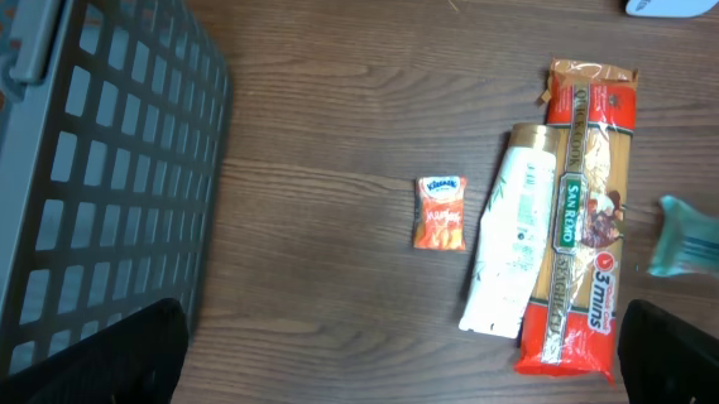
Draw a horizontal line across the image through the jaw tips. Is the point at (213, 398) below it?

yes

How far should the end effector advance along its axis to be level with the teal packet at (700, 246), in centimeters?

approx. 25.4 centimeters

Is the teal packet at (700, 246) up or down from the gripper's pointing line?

down

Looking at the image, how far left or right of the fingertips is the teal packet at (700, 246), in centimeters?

right 29.4 centimeters

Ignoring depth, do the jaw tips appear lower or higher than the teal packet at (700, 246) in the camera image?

lower

